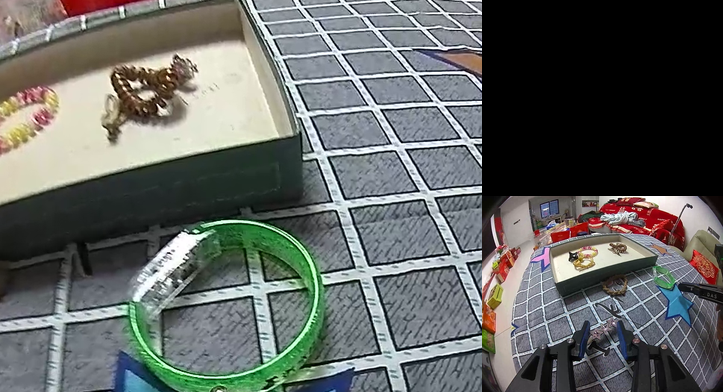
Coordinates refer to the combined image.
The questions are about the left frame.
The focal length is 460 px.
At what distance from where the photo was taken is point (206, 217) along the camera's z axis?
212mm

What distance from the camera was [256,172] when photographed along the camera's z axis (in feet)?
0.654

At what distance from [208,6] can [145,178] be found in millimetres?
211

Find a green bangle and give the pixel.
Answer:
(234,317)

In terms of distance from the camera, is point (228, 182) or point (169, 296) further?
point (228, 182)

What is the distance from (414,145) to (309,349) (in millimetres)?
134

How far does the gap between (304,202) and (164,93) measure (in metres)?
0.117

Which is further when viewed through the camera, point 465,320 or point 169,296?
point 169,296

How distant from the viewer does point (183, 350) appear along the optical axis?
0.535 ft

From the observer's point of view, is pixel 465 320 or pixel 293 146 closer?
pixel 465 320

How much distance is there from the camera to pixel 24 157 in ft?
0.894

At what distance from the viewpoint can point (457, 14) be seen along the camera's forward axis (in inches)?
14.82

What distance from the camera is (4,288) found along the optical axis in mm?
197

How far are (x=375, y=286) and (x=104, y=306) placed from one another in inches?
4.37

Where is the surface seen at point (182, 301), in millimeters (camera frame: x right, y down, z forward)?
(-24, 42, 179)

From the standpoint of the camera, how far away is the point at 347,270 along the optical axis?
180 mm

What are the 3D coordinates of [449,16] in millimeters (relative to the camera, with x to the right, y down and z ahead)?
(187, -174, 371)

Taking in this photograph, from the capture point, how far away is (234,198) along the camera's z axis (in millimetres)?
208
